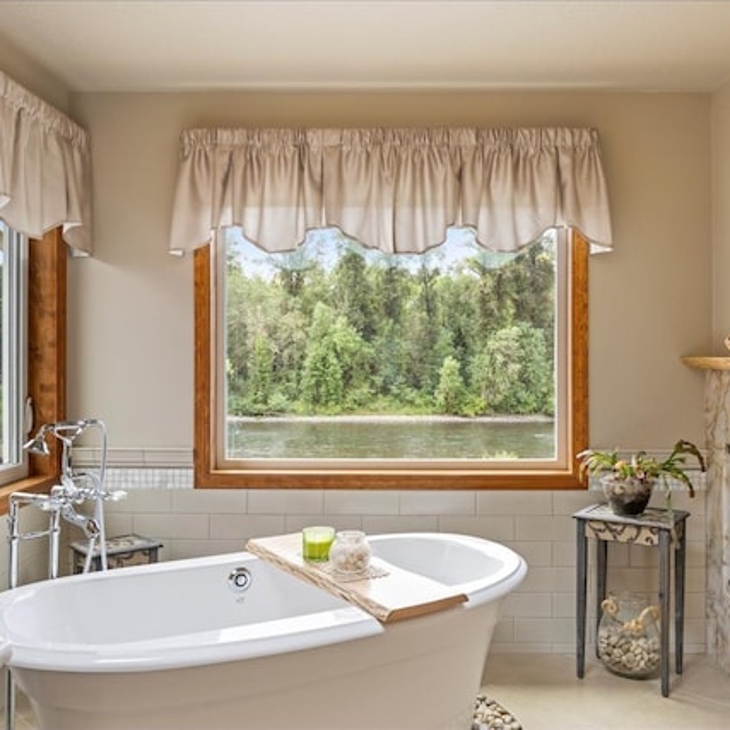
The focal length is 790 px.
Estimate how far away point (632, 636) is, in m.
3.344
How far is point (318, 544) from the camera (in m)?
2.836
